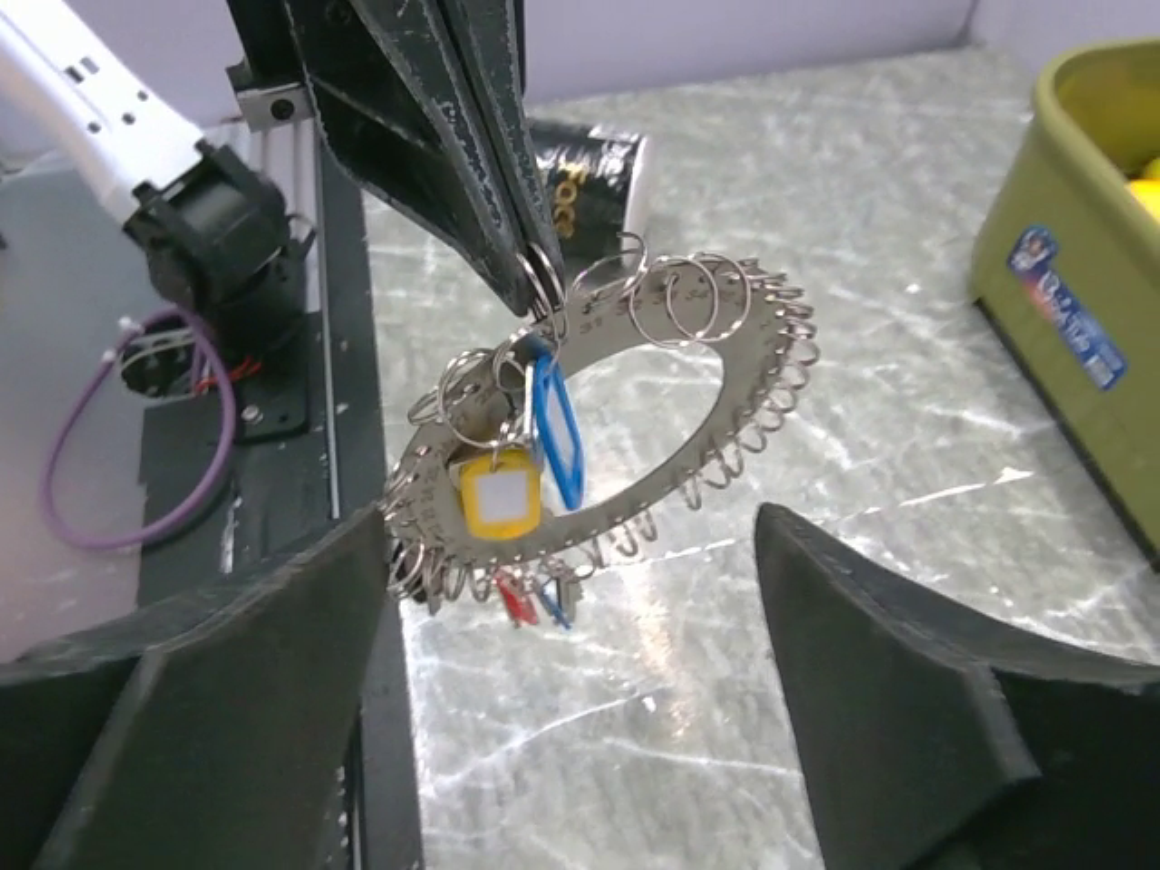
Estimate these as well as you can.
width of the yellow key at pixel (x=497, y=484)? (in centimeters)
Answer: 2.1cm
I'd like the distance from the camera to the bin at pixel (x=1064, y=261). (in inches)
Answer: 17.8in
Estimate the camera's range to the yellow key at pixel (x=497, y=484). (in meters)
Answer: 0.191m
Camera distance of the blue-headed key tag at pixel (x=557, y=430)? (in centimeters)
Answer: 17.4cm
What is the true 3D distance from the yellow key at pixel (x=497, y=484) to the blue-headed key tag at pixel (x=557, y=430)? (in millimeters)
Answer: 28mm
